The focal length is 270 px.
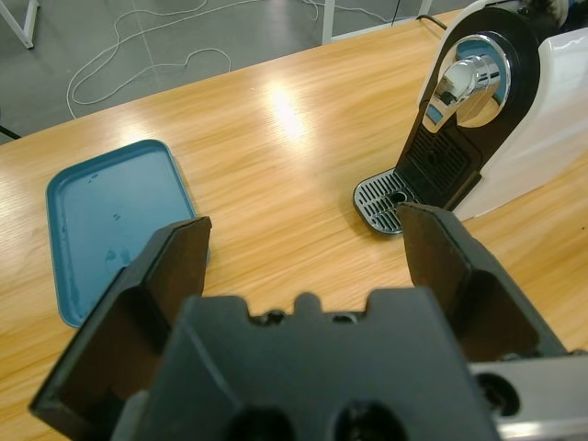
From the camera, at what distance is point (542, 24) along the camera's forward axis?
6.42 inches

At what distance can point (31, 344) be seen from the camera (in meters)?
0.286

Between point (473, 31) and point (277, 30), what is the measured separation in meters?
2.029

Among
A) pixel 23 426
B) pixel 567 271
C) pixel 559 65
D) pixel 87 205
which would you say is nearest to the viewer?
pixel 559 65

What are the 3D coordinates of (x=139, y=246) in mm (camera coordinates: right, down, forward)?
(-198, 10, 335)

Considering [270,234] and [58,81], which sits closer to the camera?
[270,234]

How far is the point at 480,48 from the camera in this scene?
18.9cm

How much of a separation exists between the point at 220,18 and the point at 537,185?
227.3 centimetres

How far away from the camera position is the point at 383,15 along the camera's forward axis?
1.877 m

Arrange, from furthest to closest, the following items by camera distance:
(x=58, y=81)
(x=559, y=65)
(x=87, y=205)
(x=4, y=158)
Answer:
1. (x=58, y=81)
2. (x=4, y=158)
3. (x=87, y=205)
4. (x=559, y=65)

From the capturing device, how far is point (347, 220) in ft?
1.149

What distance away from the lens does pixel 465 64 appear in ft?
0.631

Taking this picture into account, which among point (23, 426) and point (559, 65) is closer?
point (559, 65)

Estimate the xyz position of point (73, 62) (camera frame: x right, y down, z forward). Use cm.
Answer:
(-145.6, -112.9, 170.5)

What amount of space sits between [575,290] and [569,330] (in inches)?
1.98

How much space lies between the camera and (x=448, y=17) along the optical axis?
1.805 feet

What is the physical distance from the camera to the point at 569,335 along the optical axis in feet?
0.932

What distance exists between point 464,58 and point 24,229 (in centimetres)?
51.8

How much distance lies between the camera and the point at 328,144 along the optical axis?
0.406 m

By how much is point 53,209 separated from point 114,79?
174.5 cm

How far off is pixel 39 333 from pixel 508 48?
496 millimetres

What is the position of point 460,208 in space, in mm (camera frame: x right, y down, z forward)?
(178, -34, 302)

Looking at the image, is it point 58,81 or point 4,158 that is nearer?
point 4,158
